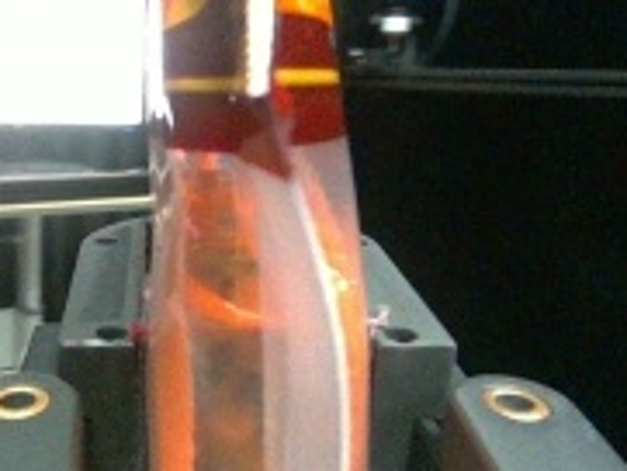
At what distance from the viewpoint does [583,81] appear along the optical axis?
1283mm

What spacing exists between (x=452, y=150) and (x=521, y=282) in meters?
0.271

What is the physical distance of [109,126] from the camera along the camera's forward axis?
6.021 ft

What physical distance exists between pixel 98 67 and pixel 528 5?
94.5 cm

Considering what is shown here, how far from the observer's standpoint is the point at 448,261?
1491mm

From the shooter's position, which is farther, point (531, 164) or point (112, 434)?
point (531, 164)

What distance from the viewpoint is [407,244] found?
1541 millimetres

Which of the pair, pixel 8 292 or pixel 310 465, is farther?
pixel 8 292

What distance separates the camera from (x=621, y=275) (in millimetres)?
1304

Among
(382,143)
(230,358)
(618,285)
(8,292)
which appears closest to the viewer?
(230,358)

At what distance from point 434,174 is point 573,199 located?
0.253 m

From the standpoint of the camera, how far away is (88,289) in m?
0.089

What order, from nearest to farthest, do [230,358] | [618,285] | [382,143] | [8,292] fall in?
[230,358]
[618,285]
[382,143]
[8,292]

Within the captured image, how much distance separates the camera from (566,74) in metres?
1.304

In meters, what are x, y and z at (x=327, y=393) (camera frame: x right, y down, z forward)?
(0.001, 0.014, 0.070)

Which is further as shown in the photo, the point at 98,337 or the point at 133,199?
the point at 133,199

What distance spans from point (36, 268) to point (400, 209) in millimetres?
852

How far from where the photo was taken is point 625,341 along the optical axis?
1299mm

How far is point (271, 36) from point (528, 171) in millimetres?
1380

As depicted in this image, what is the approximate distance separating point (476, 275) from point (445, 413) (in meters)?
1.410

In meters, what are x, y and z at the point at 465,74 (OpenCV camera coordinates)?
(0.255, -0.280, 1.409)

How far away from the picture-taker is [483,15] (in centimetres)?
150.1

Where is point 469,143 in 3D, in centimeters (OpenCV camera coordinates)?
(27.1, -16.5, 146.1)
